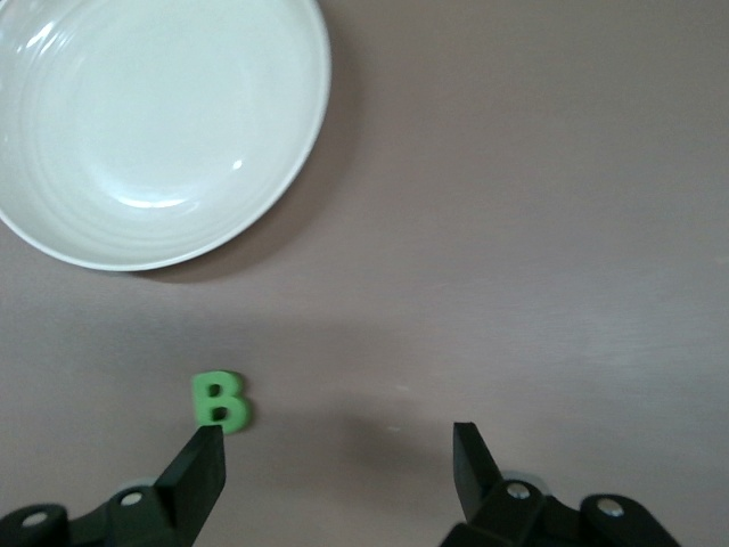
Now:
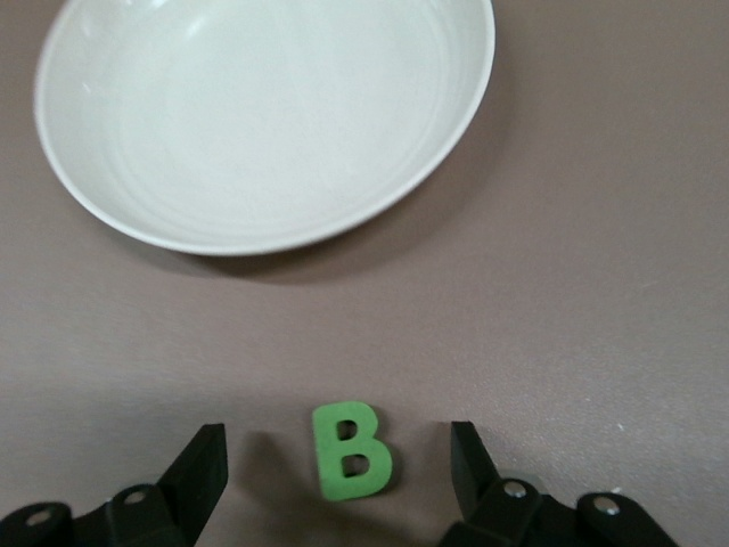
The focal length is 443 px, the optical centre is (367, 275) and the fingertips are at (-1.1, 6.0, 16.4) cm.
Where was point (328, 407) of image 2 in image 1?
[202, 375]
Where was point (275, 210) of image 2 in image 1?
[168, 224]
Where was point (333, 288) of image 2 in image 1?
[216, 286]
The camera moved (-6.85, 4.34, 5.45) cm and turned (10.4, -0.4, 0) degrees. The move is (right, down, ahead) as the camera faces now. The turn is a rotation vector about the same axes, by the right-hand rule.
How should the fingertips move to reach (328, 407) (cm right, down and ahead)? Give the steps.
Match in image 1: (202, 375)
Lens distortion: small
Without the rotation = (202, 375) rotated by (-10.4, 0.4, 0) degrees = (196, 464)
Parallax in x = 196 − 328 = -132 px
Pixels from centre = 196 − 367 = -171 px
Depth = (focal length × move right − pixels from centre × move ahead) / parallax = (443 × (-6.85) − (-171) × 5.45) / (-132) = (-3034.55 − (-931.95)) / (-132) = -2102.6 / (-132) = 15.9 cm
Right of the camera = (x − centre x) × depth / focal length = (328 − 367) × 15.9 / 443 = -1.4 cm
Down from the camera = (y − centre y) × depth / focal length = (407 − 275) × 15.9 / 443 = 4.7 cm
Offset = (right, down, depth) − fingertips = (-1.4, 4.7, 15.9) − (-1.1, 6.0, 16.4) = (-0.3, -1.3, -0.5) cm
If I closed now, would that point be between the fingertips? maybe
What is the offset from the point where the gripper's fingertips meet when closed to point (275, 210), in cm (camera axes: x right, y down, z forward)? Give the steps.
Match in image 1: (168, 224)
Lens distortion: small
Without the rotation = (168, 224) rotated by (-10.4, 0.4, 0) degrees = (173, 305)
Parallax in x = 173 − 275 = -102 px
Pixels from centre = 173 − 367 = -194 px
Depth = (focal length × move right − pixels from centre × move ahead) / parallax = (443 × (-6.85) − (-194) × 5.45) / (-102) = (-3034.55 − (-1057.3)) / (-102) = -1977.25 / (-102) = 19.4 cm
Right of the camera = (x − centre x) × depth / focal length = (275 − 367) × 19.4 / 443 = -4.0 cm
Down from the camera = (y − centre y) × depth / focal length = (210 − 275) × 19.4 / 443 = -2.8 cm
Offset = (right, down, depth) − fingertips = (-4.0, -2.8, 19.4) − (-1.1, 6.0, 16.4) = (-2.9, -8.8, 3.0) cm
If I closed now, would that point be between the fingertips? no
